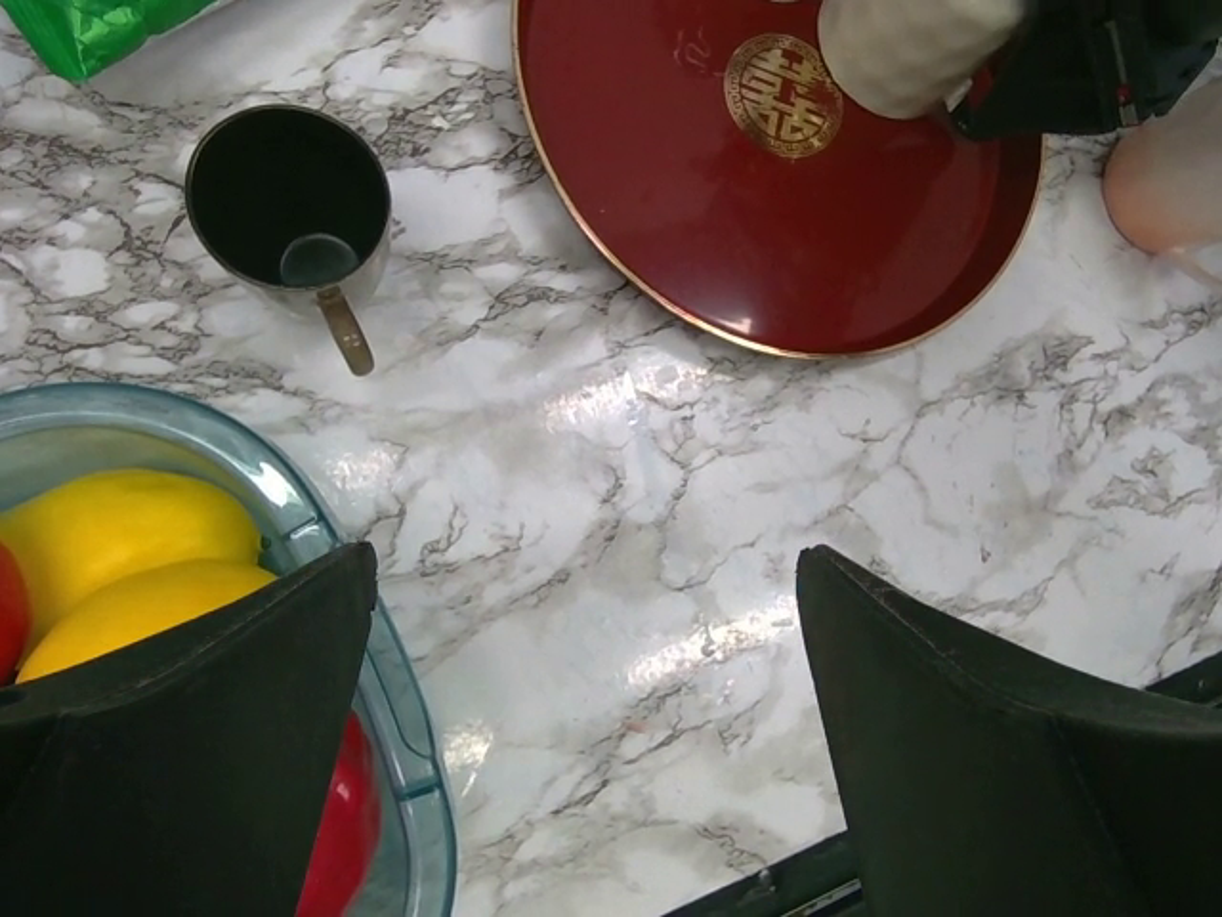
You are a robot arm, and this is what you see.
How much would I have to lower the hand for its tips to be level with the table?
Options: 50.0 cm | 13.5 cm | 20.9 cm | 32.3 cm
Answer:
20.9 cm
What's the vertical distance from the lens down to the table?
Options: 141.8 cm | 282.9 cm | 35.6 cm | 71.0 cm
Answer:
35.6 cm
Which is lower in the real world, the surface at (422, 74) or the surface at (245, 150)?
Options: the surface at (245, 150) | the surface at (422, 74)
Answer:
the surface at (422, 74)
